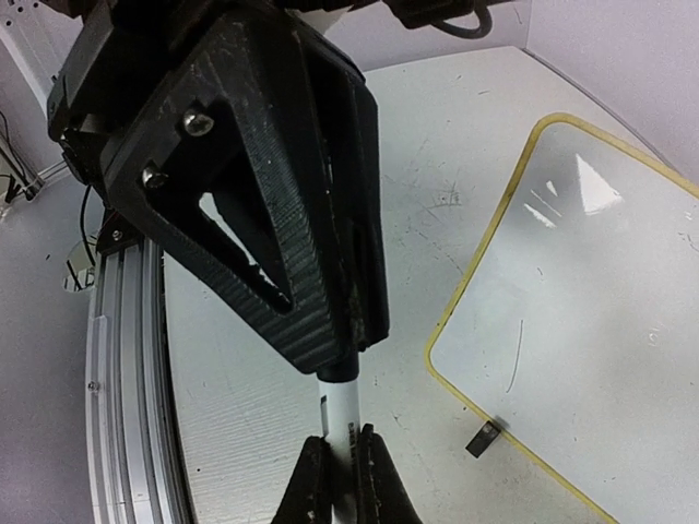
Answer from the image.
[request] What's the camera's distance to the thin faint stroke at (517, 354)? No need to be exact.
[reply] 22 centimeters
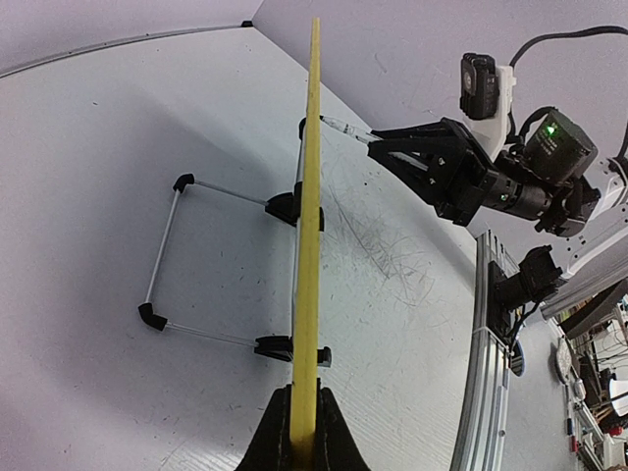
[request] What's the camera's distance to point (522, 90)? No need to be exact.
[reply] 52 centimeters
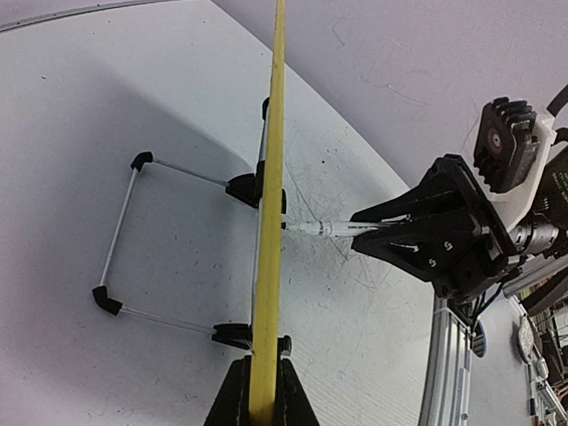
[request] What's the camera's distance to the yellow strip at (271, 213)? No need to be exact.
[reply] 10 centimeters
